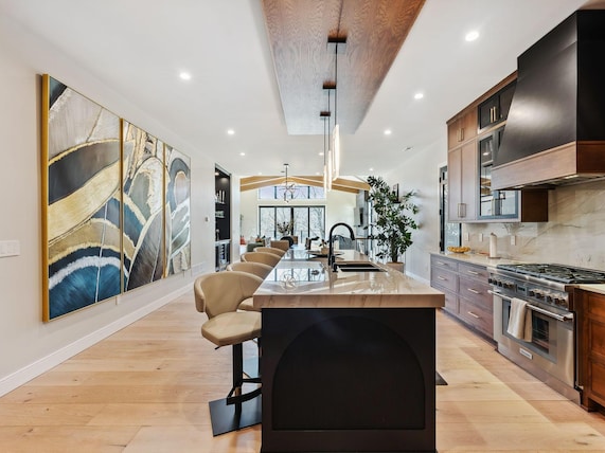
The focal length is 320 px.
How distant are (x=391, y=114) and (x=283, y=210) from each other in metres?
11.0

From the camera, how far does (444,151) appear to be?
5.55 meters

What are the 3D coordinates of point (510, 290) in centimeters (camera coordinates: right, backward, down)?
(183, -278, 56)

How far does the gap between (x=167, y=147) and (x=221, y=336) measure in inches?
153

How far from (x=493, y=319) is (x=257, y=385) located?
2327mm

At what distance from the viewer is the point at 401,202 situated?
7671mm

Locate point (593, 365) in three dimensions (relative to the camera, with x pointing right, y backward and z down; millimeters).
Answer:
(1908, -2061, 911)

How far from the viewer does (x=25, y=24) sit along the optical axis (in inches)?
95.6

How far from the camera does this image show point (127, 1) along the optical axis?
2140mm

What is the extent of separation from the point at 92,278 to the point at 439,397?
3.28m

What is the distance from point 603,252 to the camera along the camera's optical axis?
2.56 meters

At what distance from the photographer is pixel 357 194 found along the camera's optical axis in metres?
13.8

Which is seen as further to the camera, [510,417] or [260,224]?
[260,224]

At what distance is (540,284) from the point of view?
2.41m

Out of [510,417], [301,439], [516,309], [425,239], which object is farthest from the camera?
[425,239]

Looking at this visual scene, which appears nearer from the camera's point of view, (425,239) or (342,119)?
(342,119)

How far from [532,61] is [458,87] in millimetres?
809

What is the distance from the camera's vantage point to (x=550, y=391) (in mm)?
2375

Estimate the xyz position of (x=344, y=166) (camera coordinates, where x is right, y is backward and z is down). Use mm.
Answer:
(1138, -8470, -1607)

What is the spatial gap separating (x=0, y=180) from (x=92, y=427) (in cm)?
183

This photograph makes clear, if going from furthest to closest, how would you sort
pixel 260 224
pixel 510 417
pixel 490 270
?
1. pixel 260 224
2. pixel 490 270
3. pixel 510 417

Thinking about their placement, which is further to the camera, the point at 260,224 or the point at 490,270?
the point at 260,224

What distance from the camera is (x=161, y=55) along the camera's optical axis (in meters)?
2.83
